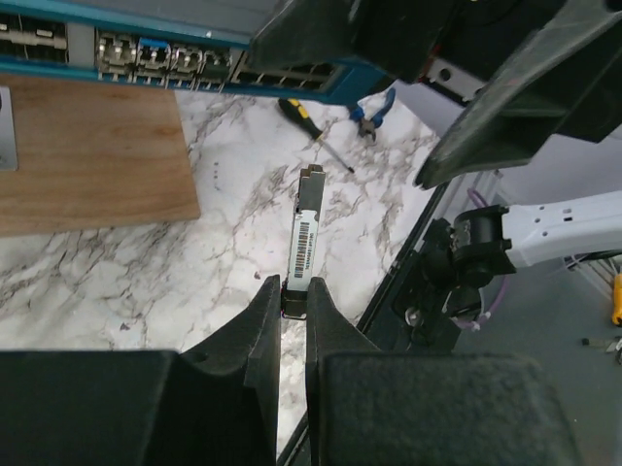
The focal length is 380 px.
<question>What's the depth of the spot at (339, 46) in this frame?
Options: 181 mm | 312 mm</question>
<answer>181 mm</answer>
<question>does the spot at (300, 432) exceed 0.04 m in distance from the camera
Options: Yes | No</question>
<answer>Yes</answer>
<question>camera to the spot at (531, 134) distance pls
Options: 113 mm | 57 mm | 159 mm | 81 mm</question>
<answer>159 mm</answer>
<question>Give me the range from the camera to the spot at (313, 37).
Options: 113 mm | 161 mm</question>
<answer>161 mm</answer>
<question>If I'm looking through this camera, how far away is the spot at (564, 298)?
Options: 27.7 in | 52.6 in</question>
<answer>27.7 in</answer>
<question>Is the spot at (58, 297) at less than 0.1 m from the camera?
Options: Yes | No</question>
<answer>No</answer>
